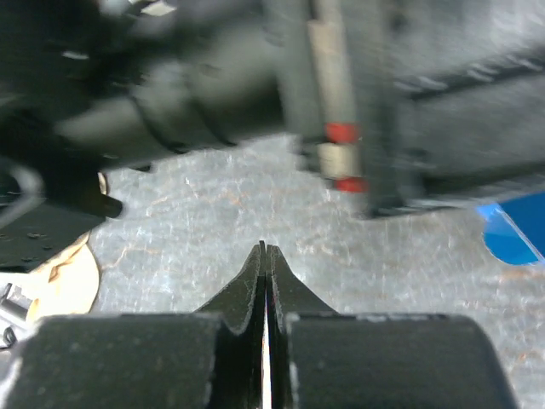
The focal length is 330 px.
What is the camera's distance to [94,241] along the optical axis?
649mm

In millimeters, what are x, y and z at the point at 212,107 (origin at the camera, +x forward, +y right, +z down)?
(115, -20, -34)

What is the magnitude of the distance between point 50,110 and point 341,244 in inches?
15.71

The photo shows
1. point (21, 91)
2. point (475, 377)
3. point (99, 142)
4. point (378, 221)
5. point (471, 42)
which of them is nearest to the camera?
point (475, 377)

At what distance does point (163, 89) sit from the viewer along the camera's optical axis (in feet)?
0.38

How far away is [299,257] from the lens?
0.48 meters

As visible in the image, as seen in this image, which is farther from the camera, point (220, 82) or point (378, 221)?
point (378, 221)

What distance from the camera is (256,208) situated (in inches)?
21.00

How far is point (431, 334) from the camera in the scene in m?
0.03

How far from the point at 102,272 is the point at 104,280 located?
0.057 feet

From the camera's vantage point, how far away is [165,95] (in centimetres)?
11.6

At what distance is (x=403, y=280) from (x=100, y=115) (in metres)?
0.40

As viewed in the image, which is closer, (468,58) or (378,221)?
(468,58)

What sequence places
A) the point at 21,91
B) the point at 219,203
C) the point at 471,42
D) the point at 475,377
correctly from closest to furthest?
the point at 475,377 → the point at 471,42 → the point at 21,91 → the point at 219,203

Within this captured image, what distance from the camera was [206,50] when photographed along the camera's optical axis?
10.8cm

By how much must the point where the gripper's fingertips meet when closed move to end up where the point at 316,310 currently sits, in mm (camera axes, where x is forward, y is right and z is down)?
(-71, 12, 4)

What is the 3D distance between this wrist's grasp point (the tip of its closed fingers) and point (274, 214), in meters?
0.37

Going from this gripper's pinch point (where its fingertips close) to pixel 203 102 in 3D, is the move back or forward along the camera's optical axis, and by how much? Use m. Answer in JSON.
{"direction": "back", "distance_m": 0.034}

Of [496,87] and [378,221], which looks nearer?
[496,87]

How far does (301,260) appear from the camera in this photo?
48.2 centimetres

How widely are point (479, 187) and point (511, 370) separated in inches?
16.08

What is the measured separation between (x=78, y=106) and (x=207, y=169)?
1.551 feet

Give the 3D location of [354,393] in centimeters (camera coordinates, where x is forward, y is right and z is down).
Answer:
(2.9, 0.7, 1.7)

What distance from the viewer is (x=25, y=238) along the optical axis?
143 millimetres

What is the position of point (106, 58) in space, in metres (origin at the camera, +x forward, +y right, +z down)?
(0.118, -0.059, -0.052)

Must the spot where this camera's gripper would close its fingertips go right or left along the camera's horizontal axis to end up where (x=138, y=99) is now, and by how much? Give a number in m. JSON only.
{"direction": "left", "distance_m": 0.046}

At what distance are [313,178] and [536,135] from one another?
445mm
